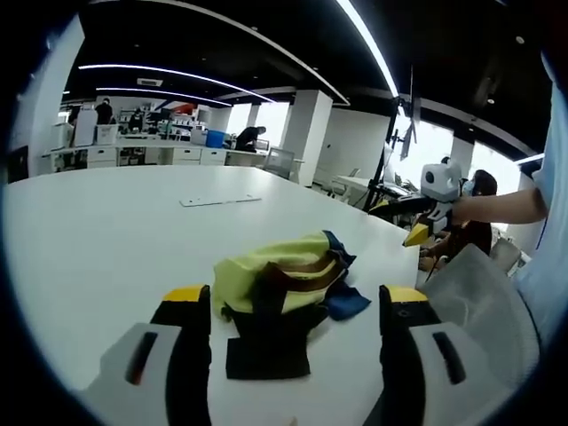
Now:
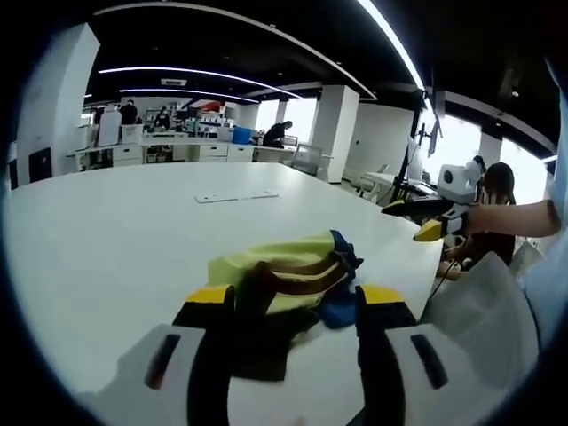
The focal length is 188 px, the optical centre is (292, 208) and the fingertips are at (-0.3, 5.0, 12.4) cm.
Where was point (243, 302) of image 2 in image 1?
[258, 304]
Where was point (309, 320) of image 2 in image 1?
[320, 316]
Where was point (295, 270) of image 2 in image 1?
[299, 268]
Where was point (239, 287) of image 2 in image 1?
[251, 287]
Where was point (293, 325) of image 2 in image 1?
[307, 321]
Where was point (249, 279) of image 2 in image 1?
[261, 279]
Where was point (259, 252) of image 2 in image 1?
[265, 253]
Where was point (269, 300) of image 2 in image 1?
[282, 299]
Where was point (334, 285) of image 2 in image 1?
[334, 280]
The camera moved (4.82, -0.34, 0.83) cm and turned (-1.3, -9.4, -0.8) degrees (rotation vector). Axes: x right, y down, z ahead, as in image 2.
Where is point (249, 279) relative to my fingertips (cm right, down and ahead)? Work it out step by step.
Match in image 1: (261, 279)
Lens distortion: small
Without the rotation = (261, 279) rotated by (1.3, 9.4, 0.8) degrees = (291, 273)
Disparity in x = 291 − 249 = 42 px
Pixels from centre = 291 − 292 = -1 px
Depth = (focal length × move right − pixels from centre × move ahead) / disparity = (188 × 4.82 − (-1) × 0.83) / 42 = (906.16 − (-0.83)) / 42 = 906.99 / 42 = 21.6 cm
Right of the camera ≈ -5.3 cm
Down from the camera ≈ 8.7 cm
Offset = (right, down, depth) − fingertips = (-5.3, 8.7, 21.6) − (-0.3, 5.0, 12.4) = (-5.0, 3.7, 9.2) cm
Between the fingers? no
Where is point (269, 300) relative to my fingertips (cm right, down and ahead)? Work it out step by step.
Match in image 1: (282, 299)
Lens distortion: small
Without the rotation = (282, 299) rotated by (1.3, 9.4, 0.8) degrees = (312, 294)
Disparity in x = 312 − 269 = 43 px
Pixels from centre = 312 − 292 = 20 px
Depth = (focal length × move right − pixels from centre × move ahead) / disparity = (188 × 4.82 − 20 × 0.83) / 43 = (906.16 − 16.6) / 43 = 889.56 / 43 = 20.7 cm
Right of the camera ≈ -2.8 cm
Down from the camera ≈ 11.1 cm
Offset = (right, down, depth) − fingertips = (-2.8, 11.1, 20.7) − (-0.3, 5.0, 12.4) = (-2.5, 6.1, 8.3) cm
Between the fingers? no
